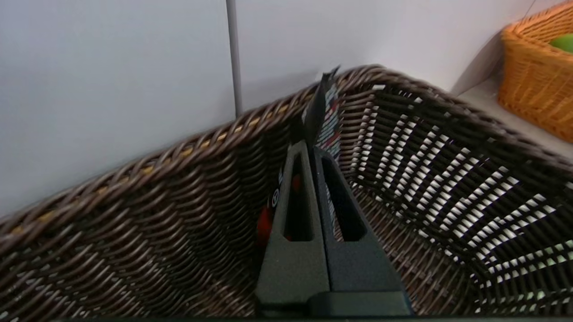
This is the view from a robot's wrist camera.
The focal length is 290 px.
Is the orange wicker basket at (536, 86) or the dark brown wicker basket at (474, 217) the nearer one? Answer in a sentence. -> The dark brown wicker basket is the nearer one.
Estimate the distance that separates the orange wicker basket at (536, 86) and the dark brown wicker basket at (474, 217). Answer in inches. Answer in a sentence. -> It's about 9.0 inches.
